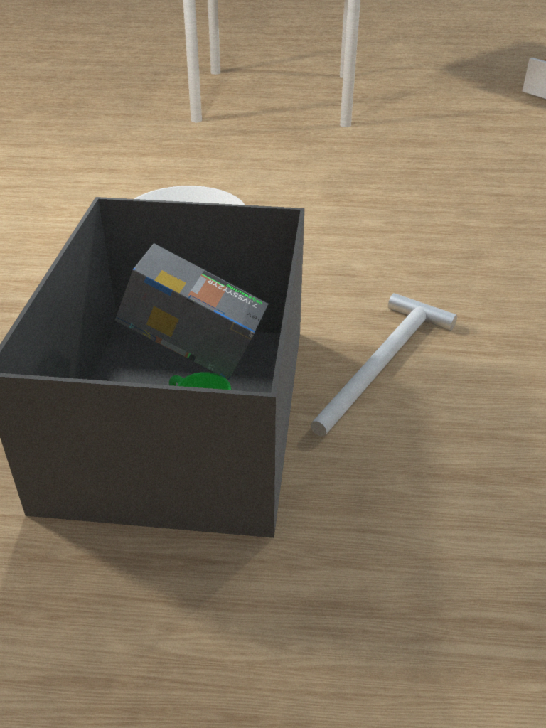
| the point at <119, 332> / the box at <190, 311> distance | 298 mm. |
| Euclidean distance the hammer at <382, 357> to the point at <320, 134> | 915 mm. |
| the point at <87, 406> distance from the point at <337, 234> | 792 mm. |
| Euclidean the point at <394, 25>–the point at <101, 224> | 1929 mm. |
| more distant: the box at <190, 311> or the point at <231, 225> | The point at <231, 225>. |
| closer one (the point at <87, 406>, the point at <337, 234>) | The point at <87, 406>. |
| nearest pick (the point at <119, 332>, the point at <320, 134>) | The point at <119, 332>. |
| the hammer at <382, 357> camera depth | 1078 mm. |
